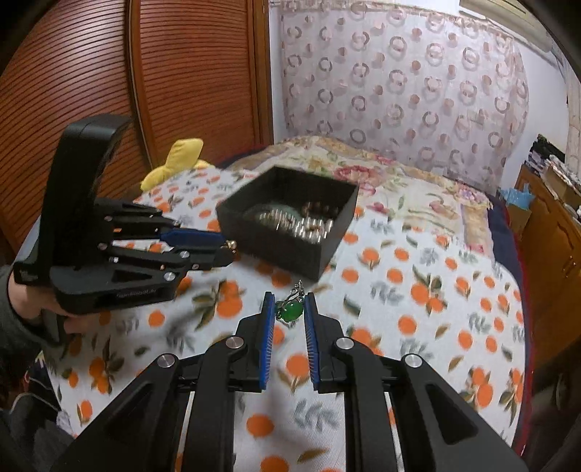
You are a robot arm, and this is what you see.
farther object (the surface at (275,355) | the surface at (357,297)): the surface at (357,297)
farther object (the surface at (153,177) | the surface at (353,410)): the surface at (153,177)
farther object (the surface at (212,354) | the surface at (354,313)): the surface at (354,313)
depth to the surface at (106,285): 90 millimetres
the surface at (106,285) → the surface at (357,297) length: 212 millimetres
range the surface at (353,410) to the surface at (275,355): 138 millimetres
